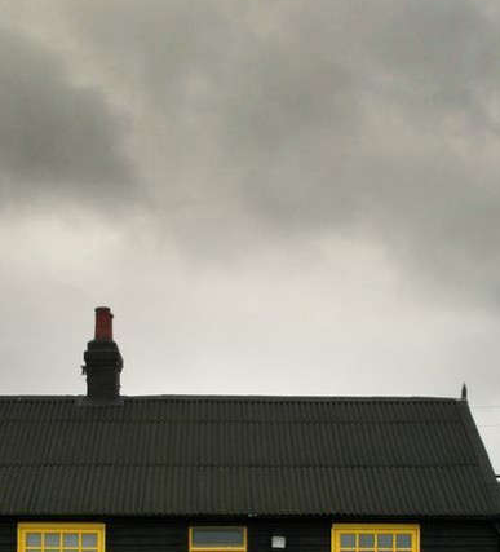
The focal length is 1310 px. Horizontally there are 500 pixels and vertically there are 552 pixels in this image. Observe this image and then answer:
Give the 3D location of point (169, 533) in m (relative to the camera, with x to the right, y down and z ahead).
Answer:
(-1.26, 4.06, 20.63)

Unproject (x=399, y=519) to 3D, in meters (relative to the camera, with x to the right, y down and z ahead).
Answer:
(2.36, 3.84, 20.73)

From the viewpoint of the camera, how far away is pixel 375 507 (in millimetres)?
20758

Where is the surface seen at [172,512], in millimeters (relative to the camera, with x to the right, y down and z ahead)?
(-1214, 3709, 20484)

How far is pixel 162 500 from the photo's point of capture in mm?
20795

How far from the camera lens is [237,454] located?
72.7 feet

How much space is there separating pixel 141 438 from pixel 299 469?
9.32 feet

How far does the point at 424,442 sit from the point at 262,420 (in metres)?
2.87

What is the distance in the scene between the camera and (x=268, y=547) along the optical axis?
20.7 meters

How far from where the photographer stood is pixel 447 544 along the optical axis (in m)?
20.8

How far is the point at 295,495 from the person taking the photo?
21.0m

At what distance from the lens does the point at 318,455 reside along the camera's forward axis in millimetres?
22174

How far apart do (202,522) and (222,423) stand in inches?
111

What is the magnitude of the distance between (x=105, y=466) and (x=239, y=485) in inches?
90.3

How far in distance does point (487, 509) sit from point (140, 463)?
570cm

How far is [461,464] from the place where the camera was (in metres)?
22.0

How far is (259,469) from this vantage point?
2171 cm

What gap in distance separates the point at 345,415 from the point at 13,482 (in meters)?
6.10
